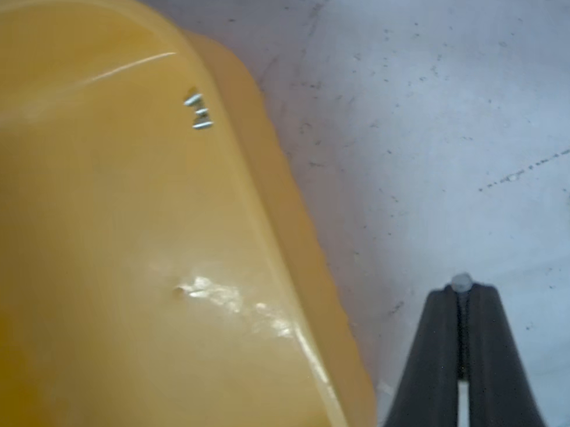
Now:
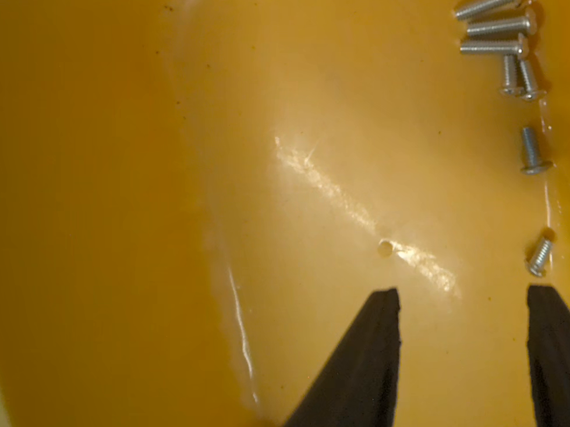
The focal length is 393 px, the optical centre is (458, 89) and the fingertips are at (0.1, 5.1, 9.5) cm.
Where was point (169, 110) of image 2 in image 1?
out of view
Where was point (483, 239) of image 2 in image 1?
[254, 264]
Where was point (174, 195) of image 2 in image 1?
out of view
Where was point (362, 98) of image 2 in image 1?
[131, 183]
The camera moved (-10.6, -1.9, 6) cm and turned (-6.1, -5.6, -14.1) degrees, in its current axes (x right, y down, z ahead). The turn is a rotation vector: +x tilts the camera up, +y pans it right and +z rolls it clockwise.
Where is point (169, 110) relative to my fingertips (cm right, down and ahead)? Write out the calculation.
In image 1: out of view, so can't triangulate
Estimated depth: about 14.0 cm
Right of the camera = (x - centre x) * depth / focal length = (169 - 458) * 14.0 / 393 = -10.3 cm
Down from the camera = (y - centre y) * depth / focal length = (110 - 89) * 14.0 / 393 = 0.7 cm
Offset = (right, down, depth) - fingertips = (-10.3, 0.7, 14.0) - (0.1, 5.1, 9.5) = (-10.4, -4.4, 4.5) cm
Is that point where the fingertips would close? no
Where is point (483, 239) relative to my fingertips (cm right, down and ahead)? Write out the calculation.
In image 1: (254, 264)
Lens distortion: small
With the camera's turn undone = (254, 264) rotated by (6.1, 5.6, 14.1) degrees = (278, 164)
Shift in x = 278 - 483 = -205 px
Pixels from centre = 278 - 458 = -180 px
Depth = (focal length * move right - pixels from centre * move ahead) / shift = (393 * (-10.6) - (-180) * 6) / (-205) = (-4165.8 - (-1080)) / (-205) = -3085.8 / (-205) = 15.1 cm
Right of the camera: about 1.0 cm
Down from the camera: about 5.4 cm
Offset = (right, down, depth) - fingertips = (1.0, 5.4, 15.1) - (0.1, 5.1, 9.5) = (0.9, 0.3, 5.6) cm
Is that point where the fingertips would close? no
